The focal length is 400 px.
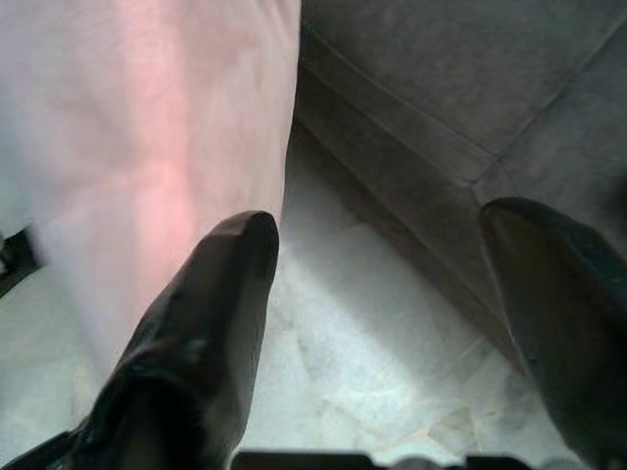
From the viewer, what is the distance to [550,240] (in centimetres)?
7.3

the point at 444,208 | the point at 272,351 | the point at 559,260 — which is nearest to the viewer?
the point at 559,260

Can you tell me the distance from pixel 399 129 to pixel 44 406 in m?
0.707

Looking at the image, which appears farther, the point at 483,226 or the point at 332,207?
the point at 332,207

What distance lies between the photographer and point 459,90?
1.401 ft

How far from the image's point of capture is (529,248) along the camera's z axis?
79mm

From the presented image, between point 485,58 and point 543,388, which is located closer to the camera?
point 543,388

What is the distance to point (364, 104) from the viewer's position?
1.532 ft

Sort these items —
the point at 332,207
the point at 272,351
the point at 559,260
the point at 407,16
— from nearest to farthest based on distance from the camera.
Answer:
1. the point at 559,260
2. the point at 407,16
3. the point at 272,351
4. the point at 332,207

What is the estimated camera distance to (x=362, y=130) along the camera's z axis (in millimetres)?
499

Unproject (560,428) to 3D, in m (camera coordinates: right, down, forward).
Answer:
(0.045, 0.037, 0.071)

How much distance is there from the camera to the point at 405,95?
0.438 m

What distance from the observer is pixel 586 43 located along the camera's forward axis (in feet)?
1.492

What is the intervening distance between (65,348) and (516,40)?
80.7cm

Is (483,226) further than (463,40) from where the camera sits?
No

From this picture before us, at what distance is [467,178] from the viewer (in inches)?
17.82

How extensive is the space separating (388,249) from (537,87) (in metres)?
0.453

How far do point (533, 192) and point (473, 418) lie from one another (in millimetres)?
552

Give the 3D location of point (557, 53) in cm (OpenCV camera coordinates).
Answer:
(27.7, -19.5, 44.1)

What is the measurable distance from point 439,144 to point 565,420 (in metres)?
0.412

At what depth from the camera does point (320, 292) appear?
30.54 inches

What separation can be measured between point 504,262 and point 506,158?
400mm

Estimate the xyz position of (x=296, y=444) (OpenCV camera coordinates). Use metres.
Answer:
(-0.027, 0.389, 0.703)
